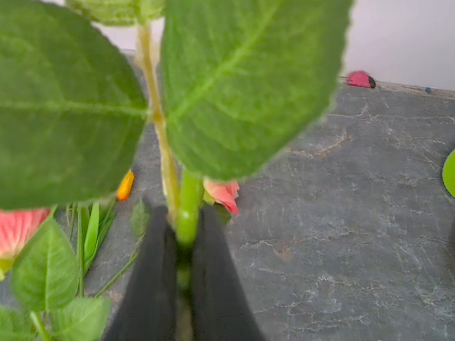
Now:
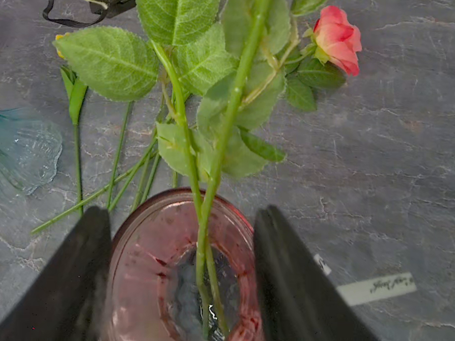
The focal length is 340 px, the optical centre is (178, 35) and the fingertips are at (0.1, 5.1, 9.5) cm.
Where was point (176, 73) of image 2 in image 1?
[50, 334]
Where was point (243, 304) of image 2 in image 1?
out of view
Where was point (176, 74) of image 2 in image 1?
[49, 335]
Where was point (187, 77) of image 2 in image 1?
[60, 336]
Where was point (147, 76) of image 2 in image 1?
[24, 339]
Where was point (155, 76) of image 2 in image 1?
[31, 336]
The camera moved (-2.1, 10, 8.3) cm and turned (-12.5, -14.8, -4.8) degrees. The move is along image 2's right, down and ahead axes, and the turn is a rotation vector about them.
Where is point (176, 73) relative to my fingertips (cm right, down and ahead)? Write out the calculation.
In image 1: (50, 334)
Lens distortion: small, but non-square pixels can throw off triangulation
Depth ≈ 17.2 cm
Right of the camera = (x − centre x) × depth / focal length = (176 − 178) × 17.2 / 340 = -0.1 cm
Down from the camera = (y − centre y) × depth / focal length = (73 − 35) × 17.2 / 340 = 1.9 cm
From the fingertips = (right, down, depth) − fingertips = (-0.1, 1.9, 17.2) − (0.1, 5.1, 9.5) = (-0.2, -3.2, 7.7) cm
Would the fingertips close on that exact spot? no
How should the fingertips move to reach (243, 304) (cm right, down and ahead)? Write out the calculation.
In image 1: out of view, so can't triangulate
Depth ≈ 20.6 cm
Right of the camera ≈ 4.0 cm
Down from the camera ≈ 15.3 cm
From the fingertips = (right, down, depth) − fingertips = (4.0, 15.3, 20.6) − (0.1, 5.1, 9.5) = (3.9, 10.2, 11.1) cm
Would the fingertips close on that exact spot? no
